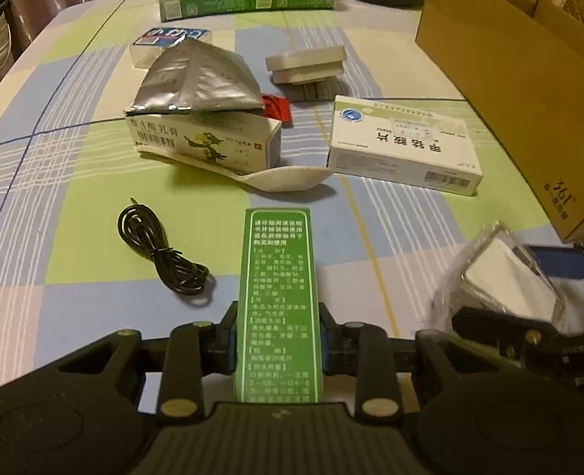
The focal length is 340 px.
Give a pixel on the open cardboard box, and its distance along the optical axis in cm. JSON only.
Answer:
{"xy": [532, 108], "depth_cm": 23.9}

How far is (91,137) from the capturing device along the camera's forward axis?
0.881 feet

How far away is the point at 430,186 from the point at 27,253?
12.30 inches

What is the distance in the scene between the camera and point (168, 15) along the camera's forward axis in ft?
1.314

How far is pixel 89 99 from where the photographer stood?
0.989 feet

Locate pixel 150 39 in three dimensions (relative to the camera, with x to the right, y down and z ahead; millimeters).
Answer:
(-157, -221, 316)

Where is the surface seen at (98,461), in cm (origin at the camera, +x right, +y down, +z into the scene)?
(-3.2, 3.8, 4.2)

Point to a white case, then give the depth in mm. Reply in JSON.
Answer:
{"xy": [306, 66], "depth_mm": 276}

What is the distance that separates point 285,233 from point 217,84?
4.44 inches

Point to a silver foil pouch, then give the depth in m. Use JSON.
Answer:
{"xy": [200, 80], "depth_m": 0.196}

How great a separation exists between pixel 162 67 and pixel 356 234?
17.5 centimetres

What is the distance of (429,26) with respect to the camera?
36.1 cm

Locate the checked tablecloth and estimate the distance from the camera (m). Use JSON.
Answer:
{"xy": [57, 191], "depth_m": 0.232}

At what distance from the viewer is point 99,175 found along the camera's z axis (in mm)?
243

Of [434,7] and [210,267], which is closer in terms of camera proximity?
[210,267]

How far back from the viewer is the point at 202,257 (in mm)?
211

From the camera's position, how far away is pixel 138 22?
0.413m

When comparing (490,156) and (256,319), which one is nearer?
(256,319)

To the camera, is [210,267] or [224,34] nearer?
[210,267]

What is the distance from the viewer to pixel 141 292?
7.63 inches

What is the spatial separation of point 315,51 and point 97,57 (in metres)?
0.294

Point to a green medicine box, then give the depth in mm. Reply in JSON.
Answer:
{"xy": [280, 292], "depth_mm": 130}

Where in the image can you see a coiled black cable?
[163, 251]
